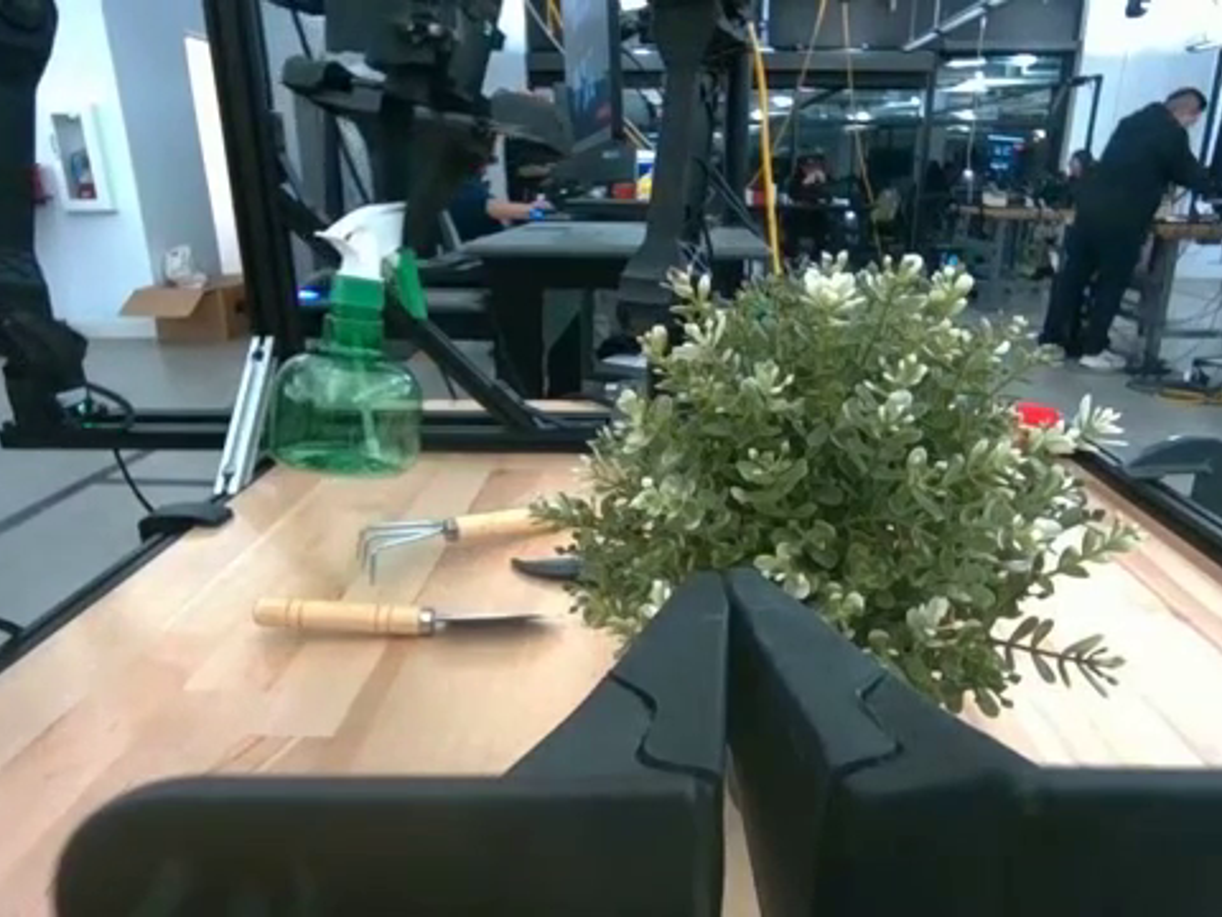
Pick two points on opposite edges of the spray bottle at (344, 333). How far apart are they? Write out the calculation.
Actual span ≈ 14.5 cm
Edges: (344, 217), (344, 472)
Apparent span = 472 - 217 = 255 px
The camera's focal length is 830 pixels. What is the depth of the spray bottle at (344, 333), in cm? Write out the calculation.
Depth = focal length · actual span / apparent span = 830 · 14.5 / 255 = 47.2 cm
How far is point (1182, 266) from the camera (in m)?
4.67
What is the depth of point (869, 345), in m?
0.25
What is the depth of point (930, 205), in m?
5.23
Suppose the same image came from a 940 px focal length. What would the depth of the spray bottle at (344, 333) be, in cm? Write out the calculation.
Depth = focal length · actual span / apparent span = 940 · 14.5 / 255 = 53.5 cm
